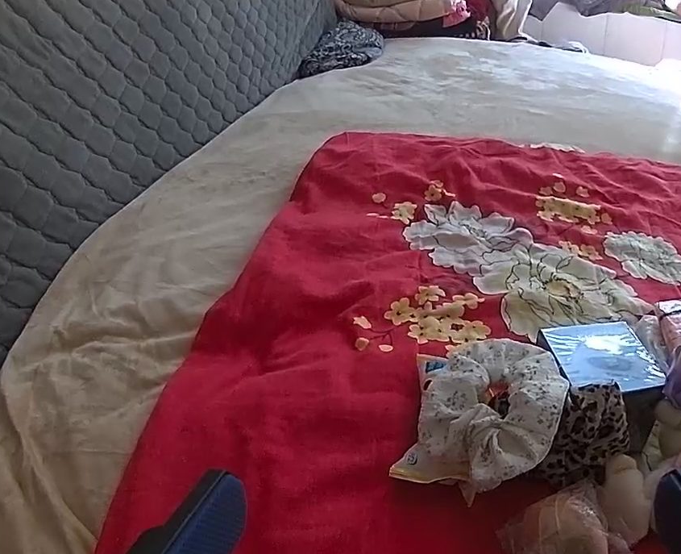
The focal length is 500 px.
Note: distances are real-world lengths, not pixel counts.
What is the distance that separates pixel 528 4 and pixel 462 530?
2.763m

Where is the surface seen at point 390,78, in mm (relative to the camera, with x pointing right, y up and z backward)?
(107, 507, -1191)

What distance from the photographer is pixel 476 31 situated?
72.20 inches

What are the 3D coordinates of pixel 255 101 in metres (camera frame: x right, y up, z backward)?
(-0.218, 0.420, -1.133)

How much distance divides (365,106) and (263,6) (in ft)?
1.562

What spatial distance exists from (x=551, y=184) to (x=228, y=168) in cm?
48.8

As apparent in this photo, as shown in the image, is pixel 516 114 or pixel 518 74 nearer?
pixel 516 114

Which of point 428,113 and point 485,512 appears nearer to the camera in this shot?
point 485,512

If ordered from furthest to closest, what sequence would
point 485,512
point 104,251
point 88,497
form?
point 104,251 > point 88,497 > point 485,512

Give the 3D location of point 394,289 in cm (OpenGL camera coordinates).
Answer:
(5.1, -1.2, -47.0)

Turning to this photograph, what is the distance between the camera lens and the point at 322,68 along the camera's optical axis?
1362 mm

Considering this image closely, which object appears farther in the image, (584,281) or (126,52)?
(126,52)

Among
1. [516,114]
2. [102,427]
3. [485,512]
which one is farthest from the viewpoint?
[516,114]

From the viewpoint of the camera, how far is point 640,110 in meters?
1.003

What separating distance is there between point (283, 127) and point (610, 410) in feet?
2.616

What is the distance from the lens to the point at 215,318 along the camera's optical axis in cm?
44.7

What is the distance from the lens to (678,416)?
0.863ft

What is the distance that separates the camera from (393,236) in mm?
559

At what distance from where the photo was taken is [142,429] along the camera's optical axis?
0.353 meters

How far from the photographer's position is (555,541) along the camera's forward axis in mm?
221

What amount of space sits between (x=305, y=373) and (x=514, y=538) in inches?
7.88

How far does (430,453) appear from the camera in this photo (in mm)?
287

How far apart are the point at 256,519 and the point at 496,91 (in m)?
1.077
